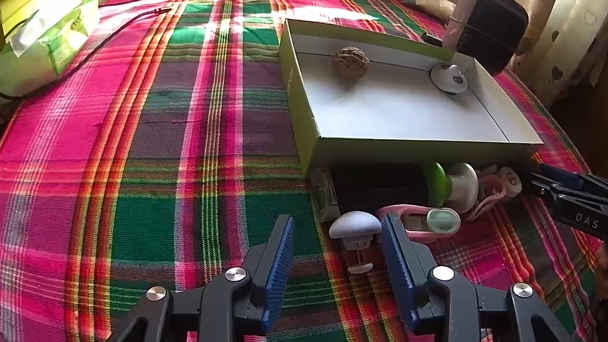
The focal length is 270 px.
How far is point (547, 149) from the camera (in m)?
0.298
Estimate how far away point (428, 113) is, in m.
0.246
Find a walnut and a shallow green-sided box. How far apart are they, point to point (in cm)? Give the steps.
Walnut: at (350, 61), depth ≈ 22.2 cm
Shallow green-sided box: at (392, 116), depth ≈ 22.5 cm
Gap in the image plane ≈ 5.8 cm
Depth gap = 22.5 − 22.2 = 0.3 cm
Straight-line distance = √(gap in the image plane² + depth gap²) = √(5.8² + 0.3²) = 5.8 cm
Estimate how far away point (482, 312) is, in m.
0.063
